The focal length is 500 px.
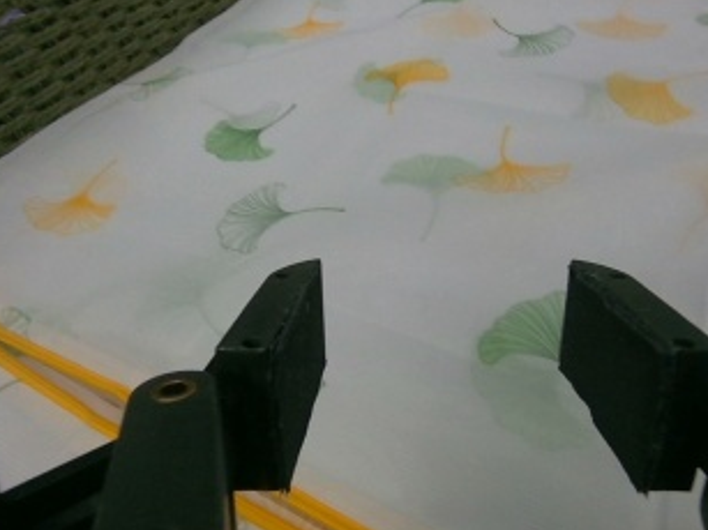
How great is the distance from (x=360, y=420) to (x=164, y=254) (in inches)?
5.41

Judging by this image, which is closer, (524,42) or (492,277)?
(492,277)

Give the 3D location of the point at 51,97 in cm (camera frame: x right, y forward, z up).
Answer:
(-19.6, 34.6, 10.9)

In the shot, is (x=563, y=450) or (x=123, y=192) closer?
(x=563, y=450)

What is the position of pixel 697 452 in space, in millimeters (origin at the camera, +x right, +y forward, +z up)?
(50, 68, -28)

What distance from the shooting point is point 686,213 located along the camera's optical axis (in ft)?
0.672

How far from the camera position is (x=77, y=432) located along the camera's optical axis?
0.199 meters

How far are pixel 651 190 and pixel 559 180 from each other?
41 mm

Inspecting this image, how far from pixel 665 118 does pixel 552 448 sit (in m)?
0.193

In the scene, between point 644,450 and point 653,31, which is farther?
point 653,31

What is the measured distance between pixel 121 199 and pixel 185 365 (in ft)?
0.426

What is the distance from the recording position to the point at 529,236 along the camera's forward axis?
0.215m

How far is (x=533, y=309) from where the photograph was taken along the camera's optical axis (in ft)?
0.622

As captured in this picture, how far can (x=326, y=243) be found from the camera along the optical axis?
9.37 inches

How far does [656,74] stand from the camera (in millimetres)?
274

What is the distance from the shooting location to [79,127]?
0.346 metres

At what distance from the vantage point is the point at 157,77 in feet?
1.242

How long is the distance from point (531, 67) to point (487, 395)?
224mm

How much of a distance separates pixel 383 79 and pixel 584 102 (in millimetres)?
127

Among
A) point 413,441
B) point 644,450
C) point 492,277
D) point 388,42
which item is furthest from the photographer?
point 388,42

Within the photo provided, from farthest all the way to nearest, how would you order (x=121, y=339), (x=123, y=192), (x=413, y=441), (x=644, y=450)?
(x=123, y=192) > (x=121, y=339) > (x=413, y=441) > (x=644, y=450)

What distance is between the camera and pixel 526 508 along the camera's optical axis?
14.5 centimetres

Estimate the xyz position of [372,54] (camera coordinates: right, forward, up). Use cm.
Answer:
(1.4, 35.1, 14.8)
